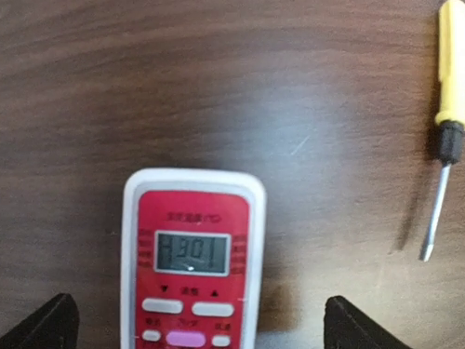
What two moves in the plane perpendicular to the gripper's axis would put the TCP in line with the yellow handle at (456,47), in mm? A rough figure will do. Right 134mm, up 89mm.
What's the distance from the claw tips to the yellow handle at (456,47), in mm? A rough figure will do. 175mm.
